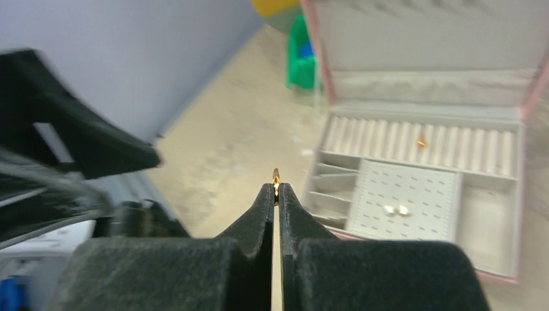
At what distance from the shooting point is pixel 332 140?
395 mm

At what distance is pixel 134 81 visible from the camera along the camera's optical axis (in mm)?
605

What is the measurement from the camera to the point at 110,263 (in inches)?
1.26

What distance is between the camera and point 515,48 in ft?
0.877

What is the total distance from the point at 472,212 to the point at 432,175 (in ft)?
0.201

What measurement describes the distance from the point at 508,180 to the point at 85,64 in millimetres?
686

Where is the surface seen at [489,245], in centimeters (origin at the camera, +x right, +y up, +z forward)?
(22.7, -9.2, 30.1)

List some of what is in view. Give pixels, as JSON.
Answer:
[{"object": "small gold ring", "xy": [276, 177]}]

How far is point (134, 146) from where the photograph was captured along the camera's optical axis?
0.662ft

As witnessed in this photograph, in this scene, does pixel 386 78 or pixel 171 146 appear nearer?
pixel 386 78

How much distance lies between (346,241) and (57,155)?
255 mm

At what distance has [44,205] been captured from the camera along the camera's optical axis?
0.153 m

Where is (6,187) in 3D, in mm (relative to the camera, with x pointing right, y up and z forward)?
(-145, -15, 148)

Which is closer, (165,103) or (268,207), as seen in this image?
(268,207)

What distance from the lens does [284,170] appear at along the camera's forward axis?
0.490 m

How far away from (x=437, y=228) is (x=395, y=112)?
0.153 meters

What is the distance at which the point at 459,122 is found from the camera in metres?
0.334

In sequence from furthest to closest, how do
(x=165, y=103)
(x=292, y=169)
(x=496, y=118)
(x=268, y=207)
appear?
(x=165, y=103) → (x=292, y=169) → (x=496, y=118) → (x=268, y=207)
